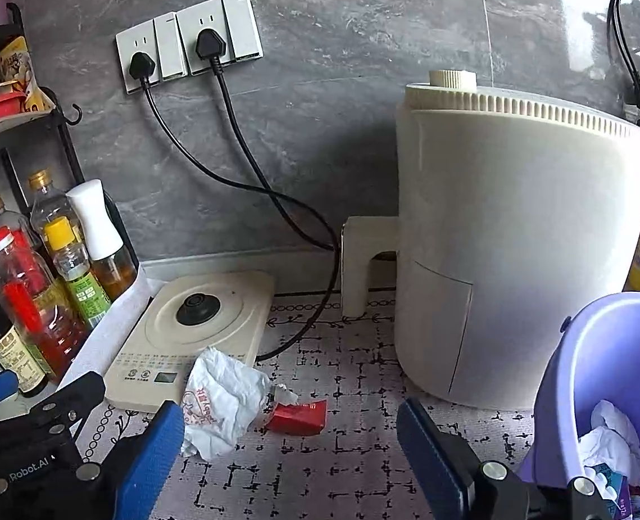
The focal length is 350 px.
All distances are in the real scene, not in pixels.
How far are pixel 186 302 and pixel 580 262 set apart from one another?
39.5 centimetres

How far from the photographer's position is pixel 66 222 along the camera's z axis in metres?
0.337

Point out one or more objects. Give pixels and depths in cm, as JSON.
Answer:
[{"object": "small red wrapper", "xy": [296, 416], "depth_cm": 25.8}, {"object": "wall sockets", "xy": [187, 43], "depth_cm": 32.1}, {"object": "cream air fryer", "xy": [513, 261], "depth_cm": 19.1}]

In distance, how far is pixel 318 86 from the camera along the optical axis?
0.356m

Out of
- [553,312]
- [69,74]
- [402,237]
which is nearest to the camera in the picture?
[553,312]

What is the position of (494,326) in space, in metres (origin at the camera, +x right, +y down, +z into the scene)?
(0.123, 0.042, 0.217)

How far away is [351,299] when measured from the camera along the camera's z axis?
1.176 ft

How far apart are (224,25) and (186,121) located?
5.14 inches

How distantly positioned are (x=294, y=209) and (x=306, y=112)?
12.3cm

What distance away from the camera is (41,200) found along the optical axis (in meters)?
0.355

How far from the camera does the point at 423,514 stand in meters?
0.197

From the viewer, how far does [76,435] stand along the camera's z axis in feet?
0.886

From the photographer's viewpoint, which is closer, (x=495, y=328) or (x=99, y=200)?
(x=495, y=328)

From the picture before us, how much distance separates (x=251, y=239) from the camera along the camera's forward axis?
46.0 centimetres

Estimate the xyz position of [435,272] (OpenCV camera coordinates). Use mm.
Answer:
(80, 7, 230)

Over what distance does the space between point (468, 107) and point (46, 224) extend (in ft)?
1.467

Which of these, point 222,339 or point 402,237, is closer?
point 402,237

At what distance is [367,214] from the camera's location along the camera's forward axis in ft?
1.410
